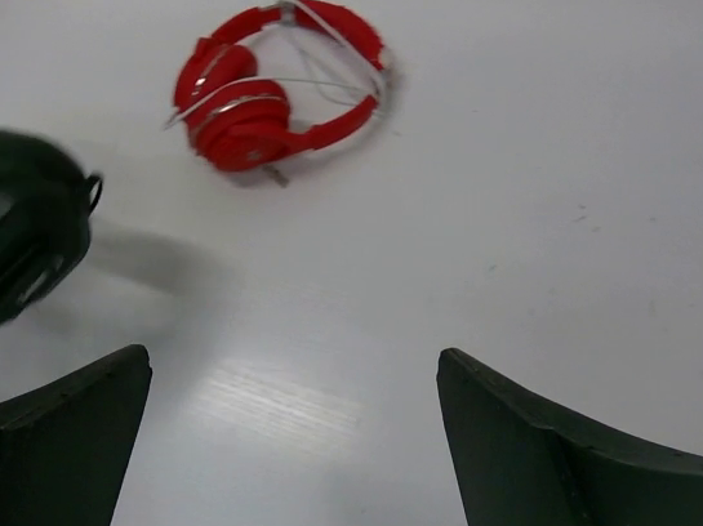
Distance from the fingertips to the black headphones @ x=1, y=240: 22.5 centimetres.
